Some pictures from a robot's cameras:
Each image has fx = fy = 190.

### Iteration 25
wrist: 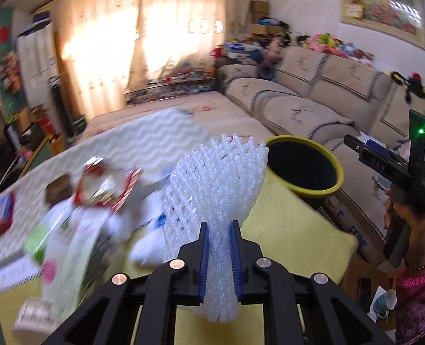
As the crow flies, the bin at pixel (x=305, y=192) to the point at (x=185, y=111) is 0.420 m.
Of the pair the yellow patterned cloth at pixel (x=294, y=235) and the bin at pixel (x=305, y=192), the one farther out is the bin.
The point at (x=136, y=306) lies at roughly 0.059 m from the camera.

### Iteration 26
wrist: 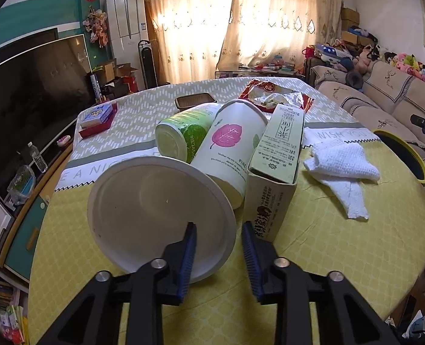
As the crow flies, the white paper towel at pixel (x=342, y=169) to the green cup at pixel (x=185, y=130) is 0.181 m.
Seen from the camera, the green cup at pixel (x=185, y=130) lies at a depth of 0.182 m.
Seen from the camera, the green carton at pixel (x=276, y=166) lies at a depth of 0.106 m.

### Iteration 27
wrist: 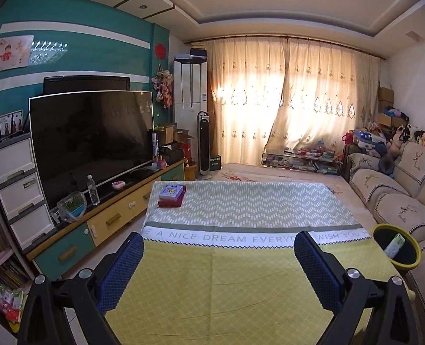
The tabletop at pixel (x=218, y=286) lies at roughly 0.270 m from the camera.
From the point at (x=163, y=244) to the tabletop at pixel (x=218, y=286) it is 0.157 m.
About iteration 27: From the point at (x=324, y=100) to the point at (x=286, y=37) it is 1.196 m.
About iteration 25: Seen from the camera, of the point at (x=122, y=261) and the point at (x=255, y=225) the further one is the point at (x=255, y=225).
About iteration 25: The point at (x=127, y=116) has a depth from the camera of 1.977 m.
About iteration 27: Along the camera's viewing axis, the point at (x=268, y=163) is 2.790 m out.
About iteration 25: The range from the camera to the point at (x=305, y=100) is 1.382 m.
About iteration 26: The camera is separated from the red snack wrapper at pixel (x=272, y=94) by 0.242 m.
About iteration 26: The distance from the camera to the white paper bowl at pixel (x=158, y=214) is 0.125 m.
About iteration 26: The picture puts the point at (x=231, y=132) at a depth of 0.150 m.
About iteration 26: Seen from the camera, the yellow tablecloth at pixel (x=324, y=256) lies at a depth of 0.124 m.
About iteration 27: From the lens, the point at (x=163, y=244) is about 0.371 m away.
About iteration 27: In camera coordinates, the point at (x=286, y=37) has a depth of 2.227 m.
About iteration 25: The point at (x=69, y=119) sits 1.760 m from the camera.
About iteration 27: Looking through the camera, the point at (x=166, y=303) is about 0.232 m away.
